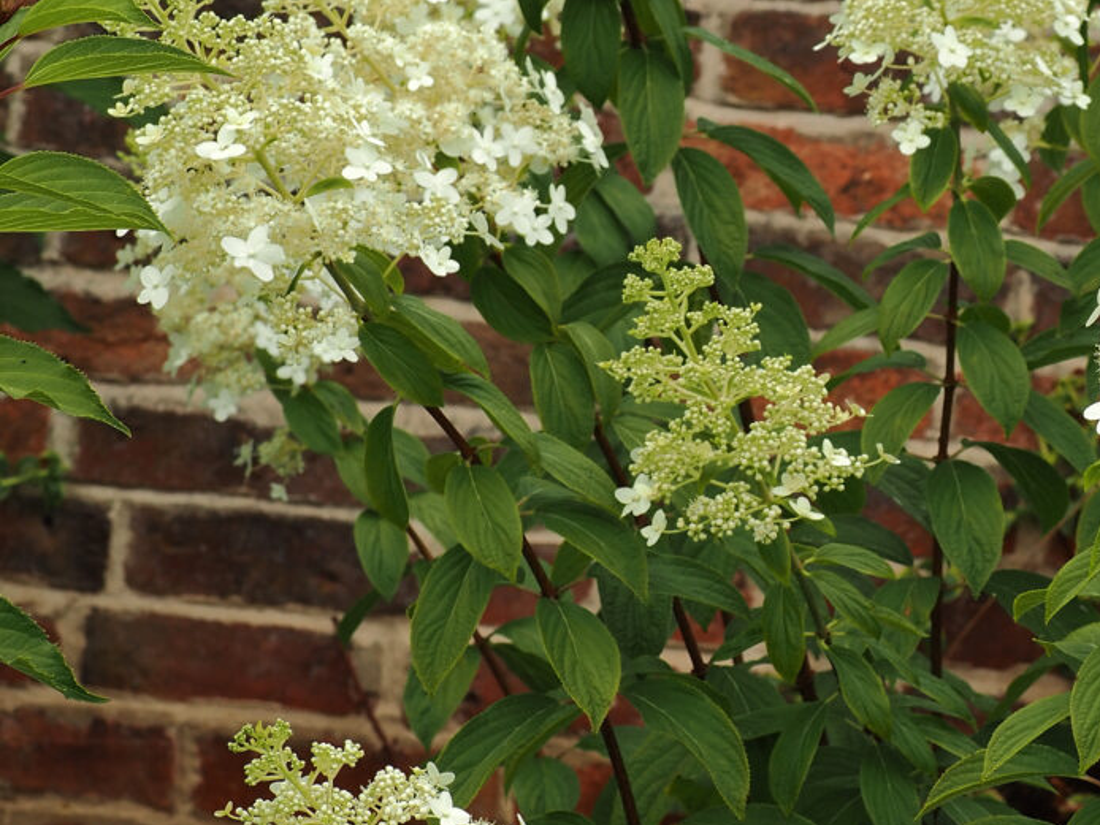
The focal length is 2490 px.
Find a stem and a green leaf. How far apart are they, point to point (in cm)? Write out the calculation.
Stem: pixel (939, 458), depth ≈ 155.0 cm
Green leaf: pixel (110, 59), depth ≈ 111.7 cm
Offset in the image plane ≈ 42.2 cm
Depth offset = 155.0 - 111.7 = 43.3 cm
Straight-line distance = √(offset in the image plane² + depth offset²) = √(42.2² + 43.3²) = 60.5 cm
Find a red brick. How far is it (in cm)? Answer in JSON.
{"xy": [216, 662], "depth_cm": 198.0}
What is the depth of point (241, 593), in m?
1.98
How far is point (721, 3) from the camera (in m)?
1.94
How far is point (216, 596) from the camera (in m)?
1.98
